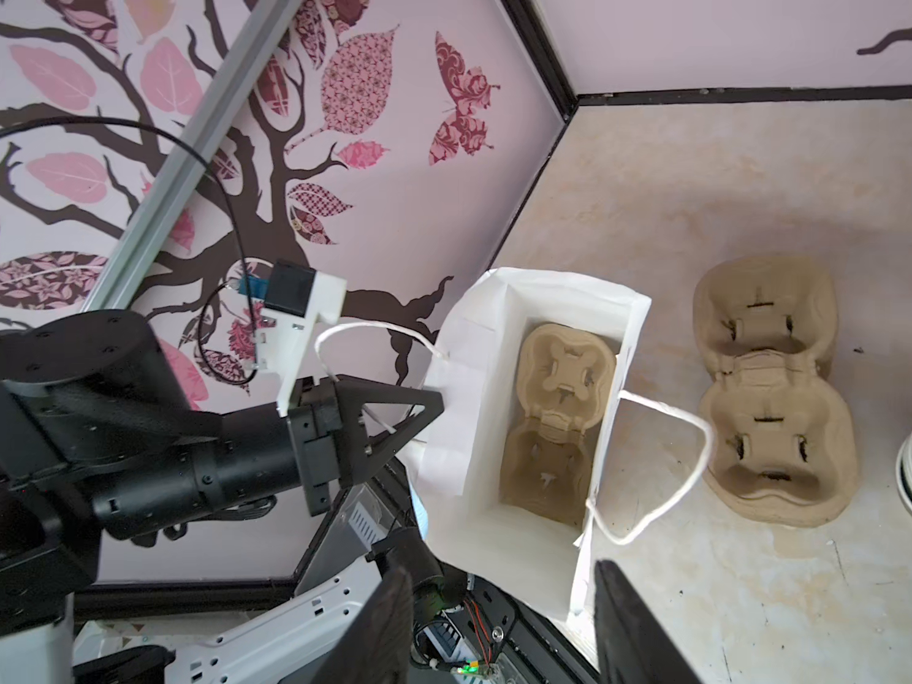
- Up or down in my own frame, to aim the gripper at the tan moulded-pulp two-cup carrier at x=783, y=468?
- down
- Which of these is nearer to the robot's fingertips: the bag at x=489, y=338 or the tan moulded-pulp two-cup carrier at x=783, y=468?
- the bag
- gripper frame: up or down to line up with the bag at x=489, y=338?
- down
